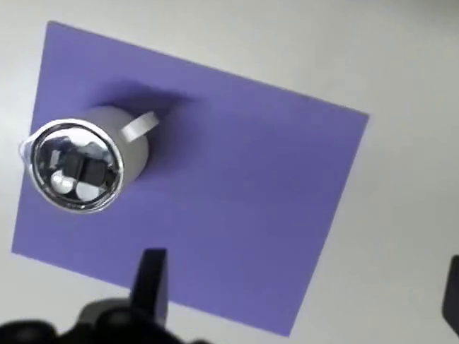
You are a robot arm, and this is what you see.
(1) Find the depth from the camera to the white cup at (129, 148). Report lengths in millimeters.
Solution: 464 mm
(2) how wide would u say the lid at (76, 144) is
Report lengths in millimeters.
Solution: 86 mm
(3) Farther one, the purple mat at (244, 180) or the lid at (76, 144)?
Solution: the purple mat
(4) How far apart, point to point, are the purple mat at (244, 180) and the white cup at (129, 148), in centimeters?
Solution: 13.3 cm
